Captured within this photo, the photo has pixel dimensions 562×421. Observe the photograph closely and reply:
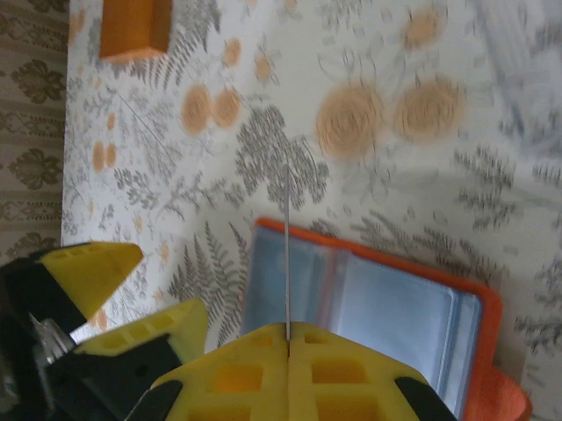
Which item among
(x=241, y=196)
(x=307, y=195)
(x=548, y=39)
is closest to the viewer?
(x=548, y=39)

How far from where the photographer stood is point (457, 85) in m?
0.145

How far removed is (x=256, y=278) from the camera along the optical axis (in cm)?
21.9

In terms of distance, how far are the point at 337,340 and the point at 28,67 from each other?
67.1cm

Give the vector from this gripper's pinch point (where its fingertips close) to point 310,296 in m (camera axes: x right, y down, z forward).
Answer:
(0.014, 0.011, 0.095)

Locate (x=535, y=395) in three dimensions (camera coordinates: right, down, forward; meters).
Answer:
(0.095, 0.070, 0.128)

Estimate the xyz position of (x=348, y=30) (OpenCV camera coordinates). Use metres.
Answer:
(0.034, -0.096, 0.182)

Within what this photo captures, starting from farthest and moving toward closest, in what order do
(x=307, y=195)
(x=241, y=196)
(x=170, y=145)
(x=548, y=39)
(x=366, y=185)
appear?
(x=170, y=145) → (x=241, y=196) → (x=307, y=195) → (x=366, y=185) → (x=548, y=39)

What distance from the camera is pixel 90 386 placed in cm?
13.7

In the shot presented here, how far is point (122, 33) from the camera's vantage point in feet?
1.089

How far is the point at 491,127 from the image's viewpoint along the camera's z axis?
137mm

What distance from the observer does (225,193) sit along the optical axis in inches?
9.98

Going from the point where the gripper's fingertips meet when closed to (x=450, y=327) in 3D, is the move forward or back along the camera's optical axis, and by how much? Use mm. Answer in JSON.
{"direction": "forward", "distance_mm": 43}

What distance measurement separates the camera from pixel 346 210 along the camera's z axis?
18.4 cm

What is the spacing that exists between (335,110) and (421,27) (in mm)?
55

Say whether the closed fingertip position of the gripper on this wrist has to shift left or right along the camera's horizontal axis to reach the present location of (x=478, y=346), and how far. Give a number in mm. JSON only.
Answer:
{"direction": "right", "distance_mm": 73}

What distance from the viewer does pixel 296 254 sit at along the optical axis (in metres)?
0.194

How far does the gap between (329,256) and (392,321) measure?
45 millimetres

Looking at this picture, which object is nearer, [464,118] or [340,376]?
[340,376]

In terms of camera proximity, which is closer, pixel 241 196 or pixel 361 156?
pixel 361 156

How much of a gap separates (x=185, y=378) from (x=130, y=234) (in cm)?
33.5

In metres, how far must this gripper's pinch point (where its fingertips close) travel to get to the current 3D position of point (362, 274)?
0.085

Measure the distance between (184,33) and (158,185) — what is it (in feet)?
0.444

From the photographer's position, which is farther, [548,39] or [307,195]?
[307,195]

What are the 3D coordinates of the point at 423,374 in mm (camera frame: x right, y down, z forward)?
(60, 70, 145)

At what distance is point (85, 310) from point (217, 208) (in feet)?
0.395

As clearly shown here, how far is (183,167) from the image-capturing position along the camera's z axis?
29.3 cm
